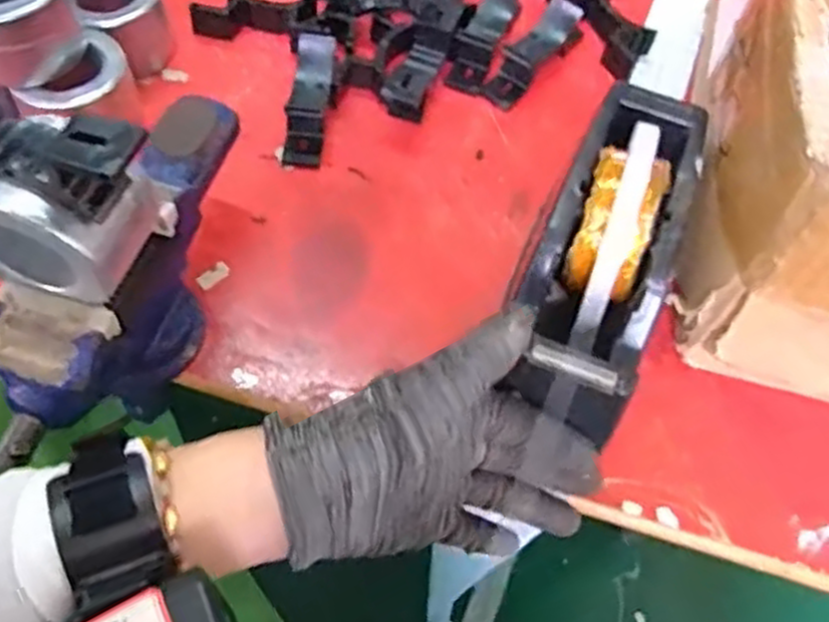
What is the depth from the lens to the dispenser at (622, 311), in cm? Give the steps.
Edge pixels: (664, 96), (549, 415)
True size parallel to the image plane ≈ 17.2 cm
Size in pixels = sqrt((664 - 549)^2 + (415 - 96)^2) = 339 px
Focal length ≈ 770 px
Distance = focal length * true size / size in pixels = 770 * 17.2 / 339 = 39.1 cm
